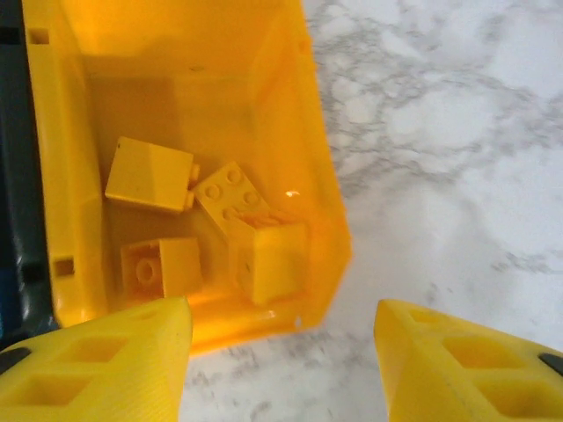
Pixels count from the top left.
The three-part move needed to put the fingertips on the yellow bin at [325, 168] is 19mm right, 8mm up and 86mm forward.
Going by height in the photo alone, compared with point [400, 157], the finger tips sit lower.
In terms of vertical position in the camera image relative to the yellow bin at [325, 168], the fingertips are further down.
